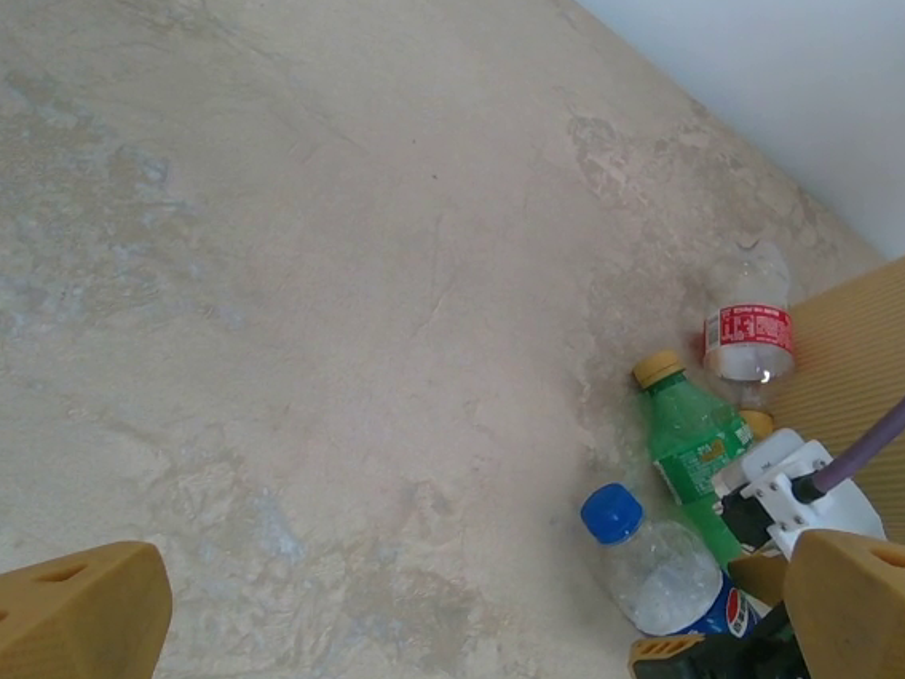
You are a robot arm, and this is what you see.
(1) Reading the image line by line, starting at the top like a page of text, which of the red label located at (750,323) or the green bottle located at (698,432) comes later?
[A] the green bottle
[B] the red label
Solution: A
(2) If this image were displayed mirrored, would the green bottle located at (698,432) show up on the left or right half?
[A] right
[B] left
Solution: B
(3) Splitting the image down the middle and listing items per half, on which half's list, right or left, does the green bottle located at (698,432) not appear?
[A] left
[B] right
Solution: A
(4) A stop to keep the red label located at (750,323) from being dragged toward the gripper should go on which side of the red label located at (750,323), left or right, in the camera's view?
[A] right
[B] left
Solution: B
